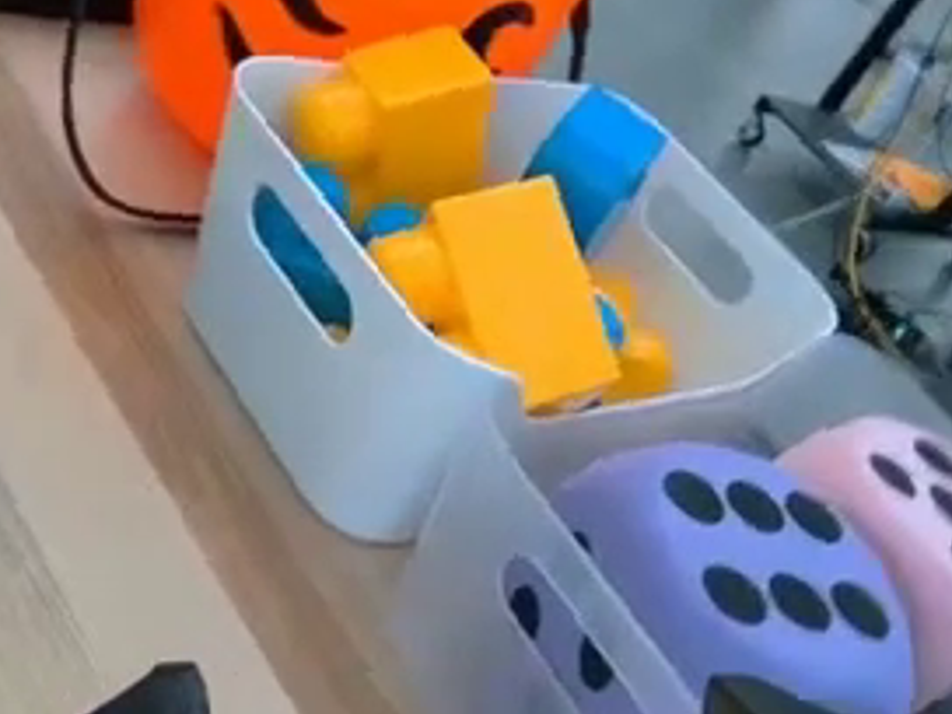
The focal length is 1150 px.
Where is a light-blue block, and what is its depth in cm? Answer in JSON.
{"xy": [596, 155], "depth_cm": 38.0}
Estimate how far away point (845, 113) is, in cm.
342.7
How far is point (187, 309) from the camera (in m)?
0.385
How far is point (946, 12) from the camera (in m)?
3.320
